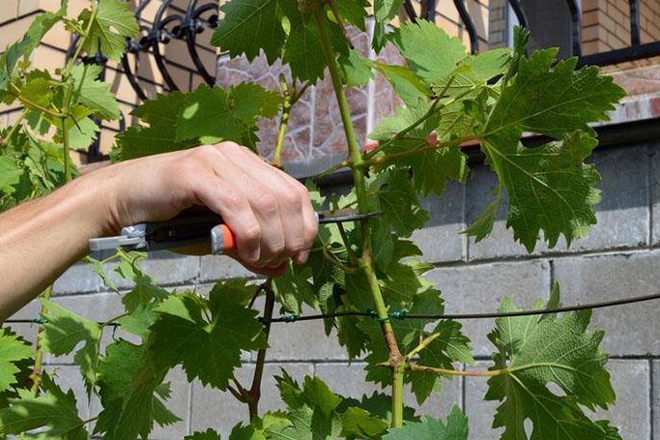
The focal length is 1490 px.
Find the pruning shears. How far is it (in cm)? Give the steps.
Pixel: (195, 232)
Endpoints: (88, 244), (378, 212)
Size in pixels = sqrt((378 - 88)^2 + (244 - 212)^2) = 292 px
Real size ≈ 18.4 cm
Depth = focal length * real size / size in pixels = 1490 * 18.4 / 292 = 93.9 cm
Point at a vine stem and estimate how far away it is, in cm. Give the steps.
Pixel: (261, 358)
Endpoints: (251, 421), (270, 281)
Size in pixels = sqrt((270 - 251)^2 + (421 - 281)^2) = 141 px
Real size ≈ 10.0 cm
Depth = focal length * real size / size in pixels = 1490 * 10.0 / 141 = 105.7 cm
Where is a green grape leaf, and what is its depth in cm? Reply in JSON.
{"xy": [549, 409], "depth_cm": 99.9}
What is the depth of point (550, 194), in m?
1.000
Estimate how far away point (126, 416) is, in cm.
104.5
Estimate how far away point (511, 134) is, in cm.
98.5
